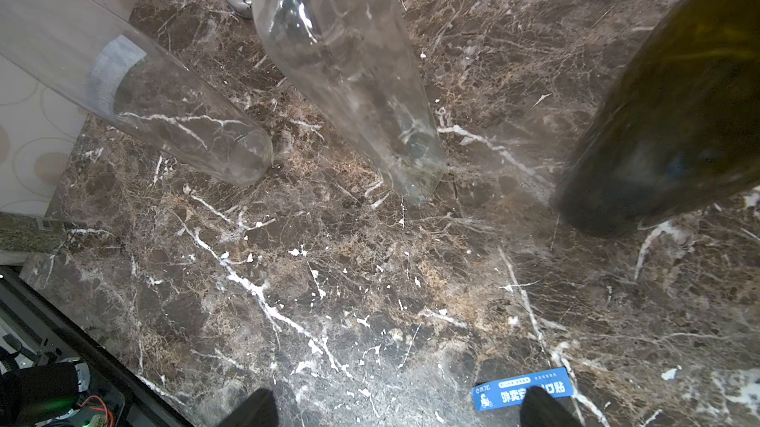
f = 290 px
Lining the jaws up with the bottle at <700, 127> requires a translation of 4.3 inches right and 2.9 inches up.
The along-axis distance from the fingertips to the bottle at <700, 127> works out to 2.0 inches.
The sideways correction needed to align the end effector with the blue label at <502, 393> is 3.4 inches right.
Moving straight along its axis, the tool tip reaches the level of the blue label at <502, 393> after 4.1 inches.
